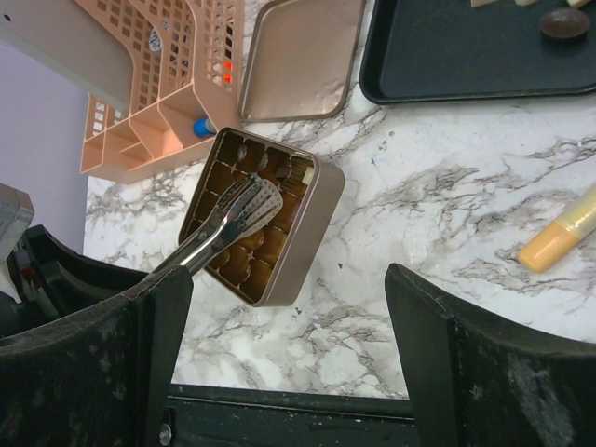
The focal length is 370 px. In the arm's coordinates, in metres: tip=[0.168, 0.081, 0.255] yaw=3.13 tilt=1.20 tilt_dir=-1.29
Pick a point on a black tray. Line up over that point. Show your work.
Black tray: pixel (433, 50)
Going straight down, the gripper lands at: (452, 293)
Error right in the picture ≈ 0.010 m (as if seen from straight overhead; perspective puts the point's pixel left of the landing spot)
Error up in the picture ≈ 0.254 m
Picture right, in the arm's axes = (cos(yaw), sin(yaw)) = (cos(3.13), sin(3.13)) = (-1.000, 0.012)
Picture up, in the arm's axes = (-sin(yaw), cos(yaw)) = (-0.012, -1.000)
Move = error right × picture right + error up × picture up = 0.010 × (-1.000, 0.012) + 0.254 × (-0.012, -1.000) = (-0.013, -0.254) m
Goal = tip + move = (0.168, 0.081) + (-0.013, -0.254) = (0.155, -0.173) m
Distance to move = √((-0.013)² + (-0.254)²) = 0.254 m
Lined up before the move (within 0.02 m)? 0.254 ≥ 0.02, so no
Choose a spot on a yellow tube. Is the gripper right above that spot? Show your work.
Yellow tube: pixel (574, 223)
Going straight down, the gripper lands at: (452, 293)
Error right in the picture ≈ 0.100 m
Error up in the picture ≈ 0.048 m
Picture right, in the arm's axes = (cos(yaw), sin(yaw)) = (cos(3.13), sin(3.13)) = (-1.000, 0.012)
Picture up, in the arm's axes = (-sin(yaw), cos(yaw)) = (-0.012, -1.000)
Move = error right × picture right + error up × picture up = 0.100 × (-1.000, 0.012) + 0.048 × (-0.012, -1.000) = (-0.101, -0.047) m
Goal = tip + move = (0.168, 0.081) + (-0.101, -0.047) = (0.067, 0.034) m
Distance to move = √((-0.101)² + (-0.047)²) = 0.111 m
Lined up (within 0.02 m)? 0.111 ≥ 0.02, so no
